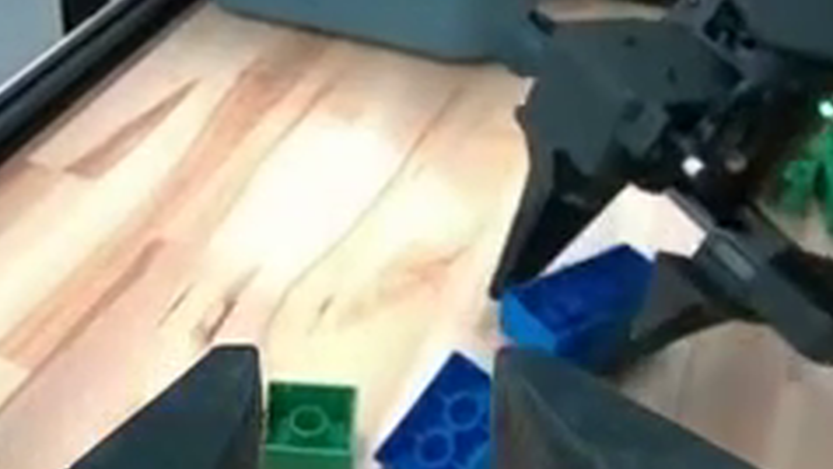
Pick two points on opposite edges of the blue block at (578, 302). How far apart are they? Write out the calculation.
Physical size ≈ 3.8 cm
Opposite edges: (564, 267), (602, 361)
Size in the image = sqrt((602 - 564)^2 + (361 - 267)^2) = 101 px
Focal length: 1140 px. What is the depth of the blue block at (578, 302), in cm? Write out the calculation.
Distance from the camera = focal length * physical size / size in the image = 1140 * 3.8 / 101 = 42.9 cm
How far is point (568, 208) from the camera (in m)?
0.44
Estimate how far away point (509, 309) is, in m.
0.43
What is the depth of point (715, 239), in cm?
38.1
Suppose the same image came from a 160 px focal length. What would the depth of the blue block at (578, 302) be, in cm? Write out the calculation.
Distance from the camera = focal length * physical size / size in the image = 160 * 3.8 / 101 = 6.0 cm
